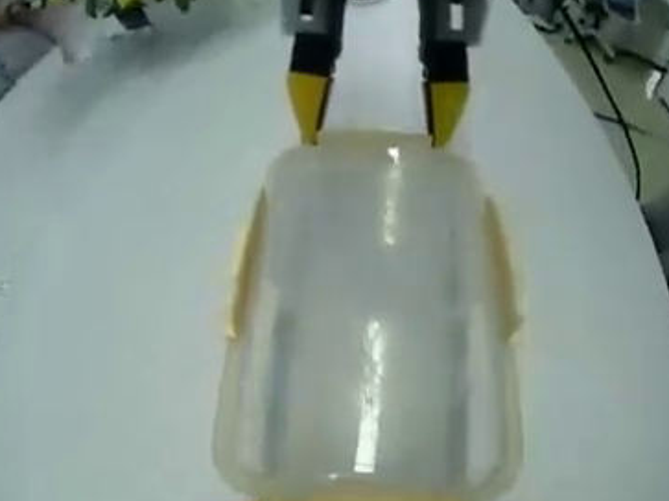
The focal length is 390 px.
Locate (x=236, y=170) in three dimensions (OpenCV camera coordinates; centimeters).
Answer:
(-8.3, -7.0, 32.2)

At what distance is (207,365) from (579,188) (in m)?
0.326

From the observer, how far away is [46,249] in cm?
30.3

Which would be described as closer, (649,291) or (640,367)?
(640,367)

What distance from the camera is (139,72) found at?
496 mm

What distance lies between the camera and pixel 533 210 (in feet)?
0.907

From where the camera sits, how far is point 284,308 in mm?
204

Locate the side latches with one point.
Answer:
[247, 256]

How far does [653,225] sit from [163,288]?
0.419 meters

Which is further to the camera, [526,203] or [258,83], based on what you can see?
[258,83]

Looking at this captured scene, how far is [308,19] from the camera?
171 mm

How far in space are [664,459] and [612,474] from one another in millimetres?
48

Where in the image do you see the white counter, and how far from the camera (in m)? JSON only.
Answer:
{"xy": [58, 354], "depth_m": 0.237}

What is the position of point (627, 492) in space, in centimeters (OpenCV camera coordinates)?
(17.7, 13.6, 15.0)

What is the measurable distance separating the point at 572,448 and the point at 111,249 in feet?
1.191

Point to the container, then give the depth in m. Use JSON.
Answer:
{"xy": [369, 326], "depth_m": 0.194}

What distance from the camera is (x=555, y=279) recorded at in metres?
0.240

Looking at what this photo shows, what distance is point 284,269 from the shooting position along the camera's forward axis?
0.216 m

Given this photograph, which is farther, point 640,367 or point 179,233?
point 179,233

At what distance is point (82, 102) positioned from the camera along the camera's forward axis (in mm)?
481
